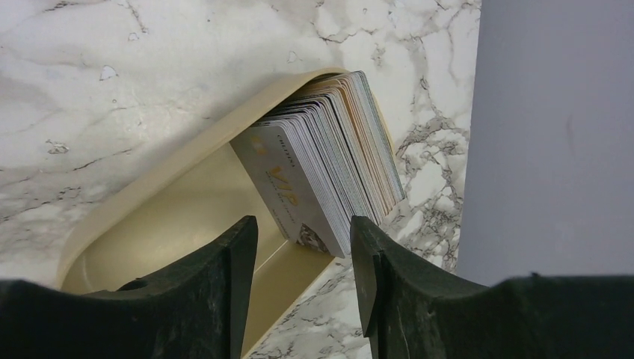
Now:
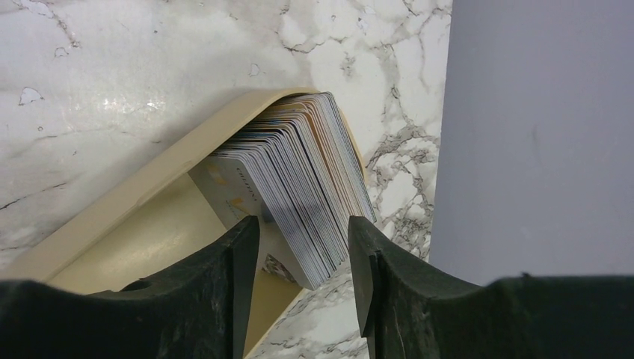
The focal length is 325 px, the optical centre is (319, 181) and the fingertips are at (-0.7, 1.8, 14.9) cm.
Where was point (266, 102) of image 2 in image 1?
[304, 80]
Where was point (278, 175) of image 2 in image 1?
[315, 144]
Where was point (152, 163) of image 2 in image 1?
[200, 136]
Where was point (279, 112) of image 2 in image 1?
[316, 89]
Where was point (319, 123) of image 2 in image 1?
[352, 98]
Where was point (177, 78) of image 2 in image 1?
[225, 62]
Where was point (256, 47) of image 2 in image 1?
[294, 36]
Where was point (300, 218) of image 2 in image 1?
[335, 189]
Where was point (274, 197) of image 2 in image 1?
[311, 165]
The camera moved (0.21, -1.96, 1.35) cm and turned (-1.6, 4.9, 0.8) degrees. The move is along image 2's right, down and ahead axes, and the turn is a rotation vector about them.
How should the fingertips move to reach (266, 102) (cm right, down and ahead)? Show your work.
Same point in image 1: (304, 80)
Lens distortion: small
Without the rotation = (304, 80) rotated by (1.6, -4.9, -0.8) degrees = (274, 70)
Shift in y = 70 - 102 = -32 px
Pixels from centre = 70 - 181 = -111 px
Depth = (focal length · move down - pixels from centre · move ahead) / shift = (325 · (-1.96) - (-111) · 1.35) / (-32) = (-637 - (-149.85)) / (-32) = -487.15 / (-32) = 15.2 cm
Right of the camera = (x - centre x) · depth / focal length = (266 - 319) · 15.2 / 325 = -2.5 cm
Down from the camera = (y - centre y) · depth / focal length = (102 - 181) · 15.2 / 325 = -3.7 cm
Offset = (right, down, depth) - fingertips = (-2.5, -3.7, 15.2) - (-0.7, 1.8, 14.9) = (-1.8, -5.5, 0.3) cm
Between the fingers? no
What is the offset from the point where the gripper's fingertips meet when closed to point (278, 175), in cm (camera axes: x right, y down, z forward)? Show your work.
Same point in image 1: (315, 144)
Lens distortion: small
Without the rotation = (315, 144) rotated by (1.6, -4.9, -0.8) degrees = (286, 135)
Shift in y = 135 - 175 = -40 px
Pixels from centre = 135 - 181 = -46 px
Depth = (focal length · move down - pixels from centre · move ahead) / shift = (325 · (-1.96) - (-46) · 1.35) / (-40) = (-637 - (-62.1)) / (-40) = -574.9 / (-40) = 14.4 cm
Right of the camera = (x - centre x) · depth / focal length = (278 - 319) · 14.4 / 325 = -1.8 cm
Down from the camera = (y - centre y) · depth / focal length = (175 - 181) · 14.4 / 325 = -0.3 cm
Offset = (right, down, depth) - fingertips = (-1.8, -0.3, 14.4) - (-0.7, 1.8, 14.9) = (-1.1, -2.1, -0.5) cm
Between the fingers? maybe
